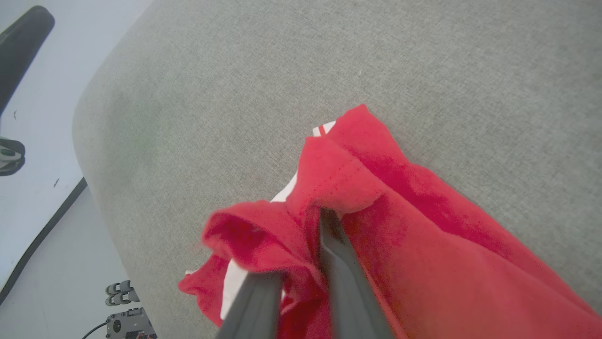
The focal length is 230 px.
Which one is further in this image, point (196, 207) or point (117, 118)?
point (117, 118)

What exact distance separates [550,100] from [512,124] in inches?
1.09

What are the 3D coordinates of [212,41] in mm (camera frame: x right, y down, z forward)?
(-98, -143, 253)

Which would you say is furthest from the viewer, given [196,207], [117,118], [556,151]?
[117,118]

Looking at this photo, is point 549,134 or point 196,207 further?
point 196,207

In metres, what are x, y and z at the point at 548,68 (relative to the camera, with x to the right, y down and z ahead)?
(0.158, -0.065, 0.138)

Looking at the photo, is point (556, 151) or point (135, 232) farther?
point (135, 232)

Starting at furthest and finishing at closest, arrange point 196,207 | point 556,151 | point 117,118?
point 117,118, point 196,207, point 556,151

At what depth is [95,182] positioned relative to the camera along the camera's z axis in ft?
0.89

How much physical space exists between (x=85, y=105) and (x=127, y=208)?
0.651ft

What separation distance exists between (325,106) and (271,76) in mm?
63

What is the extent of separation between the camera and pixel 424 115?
0.15m

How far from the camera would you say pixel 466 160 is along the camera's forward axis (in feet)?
0.44

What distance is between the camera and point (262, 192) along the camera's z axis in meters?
0.18

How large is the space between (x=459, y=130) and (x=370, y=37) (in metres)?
0.10

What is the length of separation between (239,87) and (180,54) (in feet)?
0.37

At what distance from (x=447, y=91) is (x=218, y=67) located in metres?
0.21

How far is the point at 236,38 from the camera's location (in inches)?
9.43

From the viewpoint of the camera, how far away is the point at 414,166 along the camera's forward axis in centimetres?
13.3

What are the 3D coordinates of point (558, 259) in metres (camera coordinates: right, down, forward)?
(0.129, 0.045, 0.108)

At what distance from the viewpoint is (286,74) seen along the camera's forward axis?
0.20 m

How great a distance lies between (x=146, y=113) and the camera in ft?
0.84

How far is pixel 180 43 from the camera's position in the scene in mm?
274
